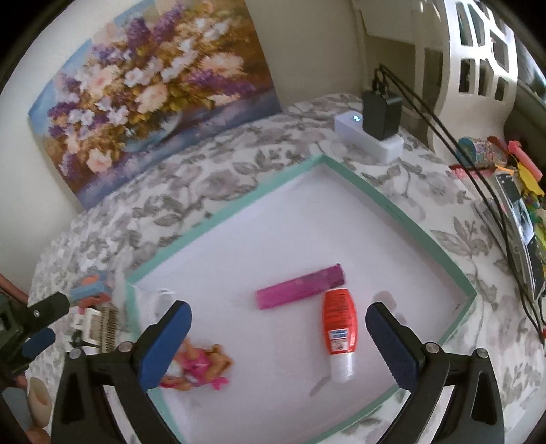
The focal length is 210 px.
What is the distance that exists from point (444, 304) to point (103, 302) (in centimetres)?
43.4

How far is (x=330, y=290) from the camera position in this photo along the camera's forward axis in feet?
0.574

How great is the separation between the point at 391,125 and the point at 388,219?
135 mm

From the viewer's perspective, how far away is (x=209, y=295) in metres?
0.203

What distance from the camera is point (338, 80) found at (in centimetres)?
41.2

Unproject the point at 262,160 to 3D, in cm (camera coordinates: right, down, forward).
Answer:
(-2.1, -12.2, 30.4)

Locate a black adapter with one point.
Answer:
(379, 113)

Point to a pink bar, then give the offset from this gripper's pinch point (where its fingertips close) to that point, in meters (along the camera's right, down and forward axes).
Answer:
(300, 287), offset (0.020, 0.004, 0.048)

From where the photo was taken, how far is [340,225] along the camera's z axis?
0.696 feet

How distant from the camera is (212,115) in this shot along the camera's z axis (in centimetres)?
36.3

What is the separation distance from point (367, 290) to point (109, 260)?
0.383 m

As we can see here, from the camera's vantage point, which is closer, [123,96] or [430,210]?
[430,210]

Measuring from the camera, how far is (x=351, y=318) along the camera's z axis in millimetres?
146

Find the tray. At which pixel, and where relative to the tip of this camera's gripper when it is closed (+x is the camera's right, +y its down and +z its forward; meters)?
[375,195], offset (0.102, -0.084, 0.067)

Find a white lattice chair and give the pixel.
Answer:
(478, 51)

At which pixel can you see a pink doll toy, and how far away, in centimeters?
[198, 369], 14.1 centimeters

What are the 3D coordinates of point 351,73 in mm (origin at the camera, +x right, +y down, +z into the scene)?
(197, -438, 396)

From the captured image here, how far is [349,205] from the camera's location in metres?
0.222

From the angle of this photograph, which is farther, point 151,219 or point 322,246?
point 151,219

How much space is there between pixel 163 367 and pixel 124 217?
1.217 ft

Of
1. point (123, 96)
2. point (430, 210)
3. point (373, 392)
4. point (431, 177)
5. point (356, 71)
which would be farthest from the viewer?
point (356, 71)

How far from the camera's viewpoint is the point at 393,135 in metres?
0.239

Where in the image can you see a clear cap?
(342, 368)
